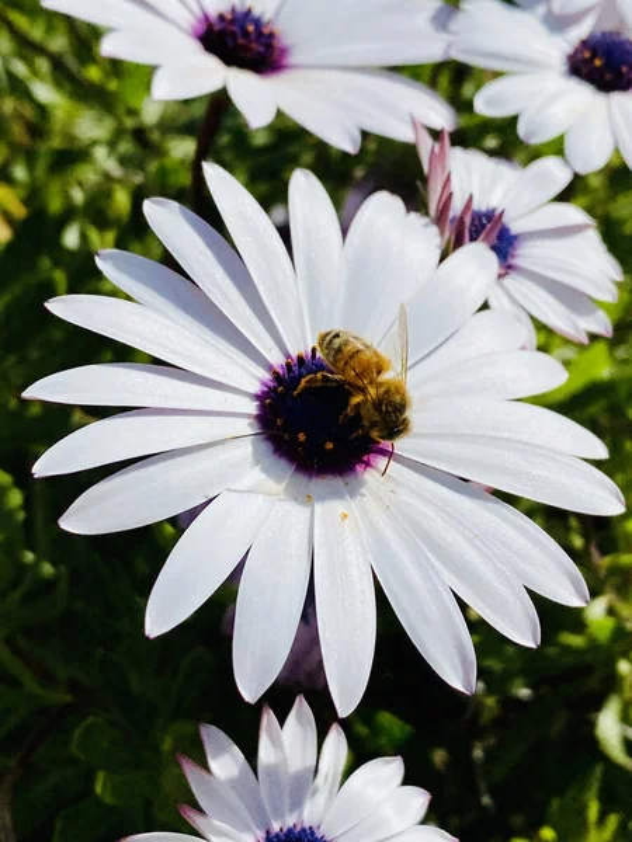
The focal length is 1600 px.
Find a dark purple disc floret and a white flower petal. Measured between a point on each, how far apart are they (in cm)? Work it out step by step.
Dark purple disc floret: at (312, 420), depth ≈ 17.3 cm
White flower petal: at (341, 597), depth ≈ 15.3 cm
Difference across the image ≈ 1.7 cm
Depth difference = 17.3 − 15.3 = 2.0 cm
Straight-line distance = √(difference across the image² + depth difference²) = √(1.7² + 2.0²) = 2.6 cm
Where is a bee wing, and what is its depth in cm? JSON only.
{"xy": [403, 343], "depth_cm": 17.1}
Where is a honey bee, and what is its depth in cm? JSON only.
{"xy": [368, 381], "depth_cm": 17.1}
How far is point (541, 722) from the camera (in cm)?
22.1
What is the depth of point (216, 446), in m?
0.162
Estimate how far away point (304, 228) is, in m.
0.178
